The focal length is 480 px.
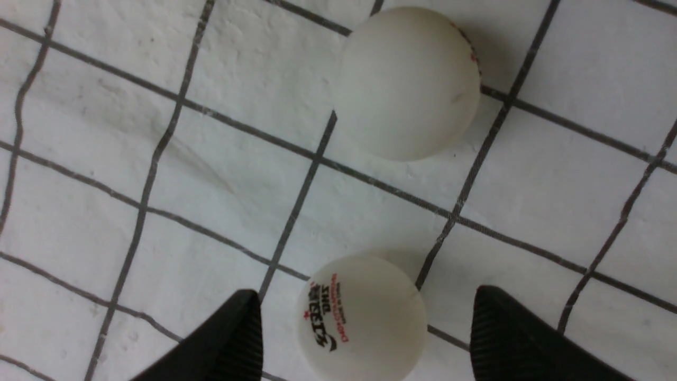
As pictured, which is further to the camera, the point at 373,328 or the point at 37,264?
the point at 37,264

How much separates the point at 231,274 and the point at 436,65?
0.099 metres

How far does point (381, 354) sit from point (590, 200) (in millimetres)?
81

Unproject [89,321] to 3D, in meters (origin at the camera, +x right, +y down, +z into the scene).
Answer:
(-0.094, 0.044, 0.174)

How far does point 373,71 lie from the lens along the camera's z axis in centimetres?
11.6

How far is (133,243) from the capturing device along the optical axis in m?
0.167

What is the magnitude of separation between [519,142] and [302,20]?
77 millimetres

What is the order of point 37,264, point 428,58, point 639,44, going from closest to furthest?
point 428,58 → point 639,44 → point 37,264

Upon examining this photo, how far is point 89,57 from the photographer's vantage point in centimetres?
15.6

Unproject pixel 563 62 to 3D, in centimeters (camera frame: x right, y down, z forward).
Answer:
(6.4, -4.1, 14.4)

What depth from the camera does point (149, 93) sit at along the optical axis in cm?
15.7

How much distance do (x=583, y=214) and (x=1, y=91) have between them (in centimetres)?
19.4

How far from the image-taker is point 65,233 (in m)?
0.169

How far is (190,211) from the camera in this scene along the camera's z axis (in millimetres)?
163

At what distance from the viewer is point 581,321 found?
158 mm

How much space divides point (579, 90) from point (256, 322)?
11.4cm

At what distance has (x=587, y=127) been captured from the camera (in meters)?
0.147

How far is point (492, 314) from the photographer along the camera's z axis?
10.1cm

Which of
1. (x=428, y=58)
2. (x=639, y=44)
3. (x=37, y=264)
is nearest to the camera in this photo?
(x=428, y=58)

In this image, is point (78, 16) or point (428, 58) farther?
point (78, 16)

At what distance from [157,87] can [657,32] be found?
0.153m

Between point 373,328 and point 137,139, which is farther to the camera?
point 137,139

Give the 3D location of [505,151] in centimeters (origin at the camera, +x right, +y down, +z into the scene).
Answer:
(4.9, -1.5, 15.0)
